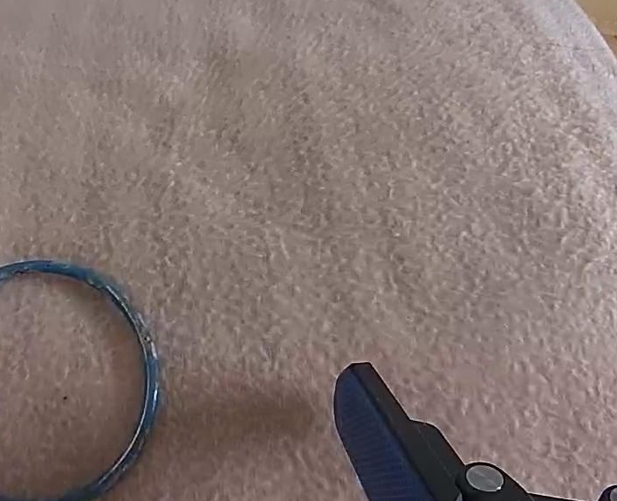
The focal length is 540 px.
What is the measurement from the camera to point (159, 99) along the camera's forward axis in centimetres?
16.9

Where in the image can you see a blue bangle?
(36,385)

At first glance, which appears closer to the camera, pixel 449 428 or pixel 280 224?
pixel 449 428

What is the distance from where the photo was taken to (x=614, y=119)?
18.9 cm

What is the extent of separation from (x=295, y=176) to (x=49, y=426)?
0.098 meters

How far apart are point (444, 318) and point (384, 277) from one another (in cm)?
2.0

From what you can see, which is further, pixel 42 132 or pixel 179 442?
pixel 42 132

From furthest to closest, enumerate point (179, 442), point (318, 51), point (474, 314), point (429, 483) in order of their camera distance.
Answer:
point (318, 51) → point (474, 314) → point (179, 442) → point (429, 483)

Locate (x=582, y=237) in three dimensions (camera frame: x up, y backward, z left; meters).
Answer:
(0.003, -0.160, -0.091)

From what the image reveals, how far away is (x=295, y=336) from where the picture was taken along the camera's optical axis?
137 mm

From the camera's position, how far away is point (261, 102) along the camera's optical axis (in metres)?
0.171

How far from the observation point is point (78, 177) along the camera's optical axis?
0.152m

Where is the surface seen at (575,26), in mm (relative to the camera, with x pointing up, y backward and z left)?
(100, -219, -134)

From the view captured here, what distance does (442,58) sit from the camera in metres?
0.190

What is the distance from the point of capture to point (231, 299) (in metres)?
0.139

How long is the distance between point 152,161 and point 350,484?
10.8 centimetres

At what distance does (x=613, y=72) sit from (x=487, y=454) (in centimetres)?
17.9

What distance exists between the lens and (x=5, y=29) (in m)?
0.184
